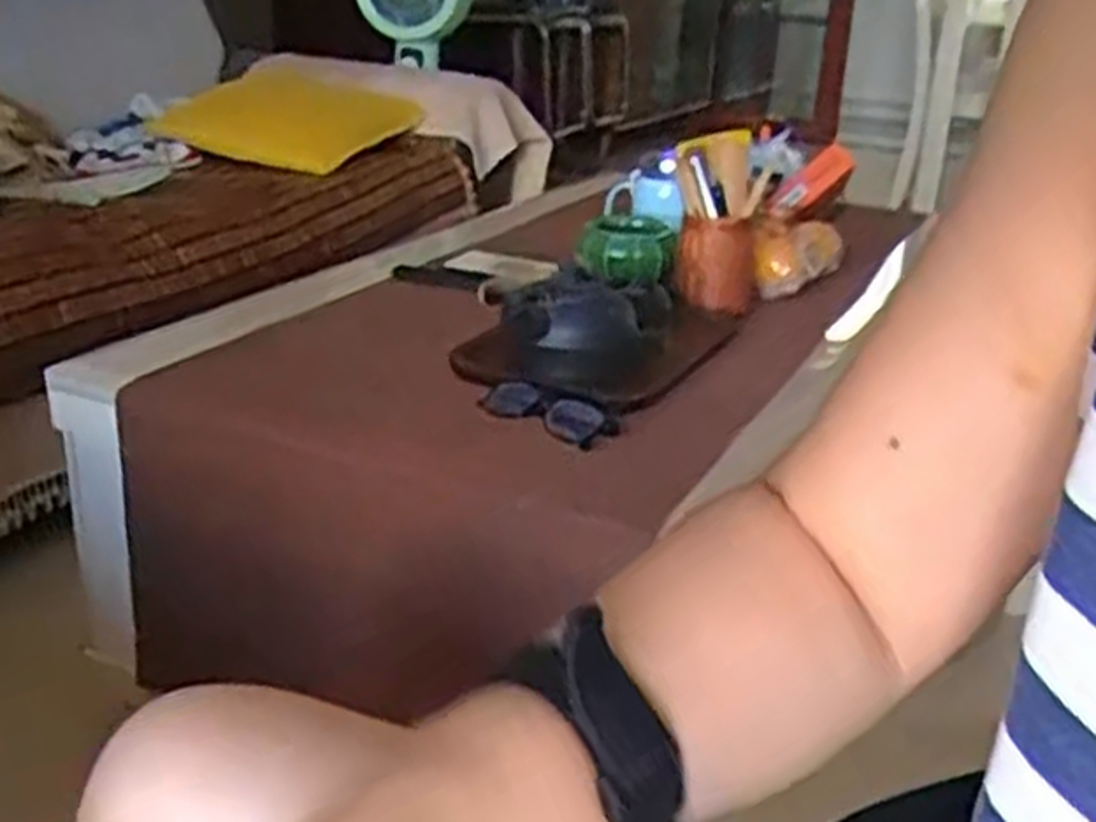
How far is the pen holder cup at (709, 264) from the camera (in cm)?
126.7
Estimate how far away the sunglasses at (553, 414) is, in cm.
97.1
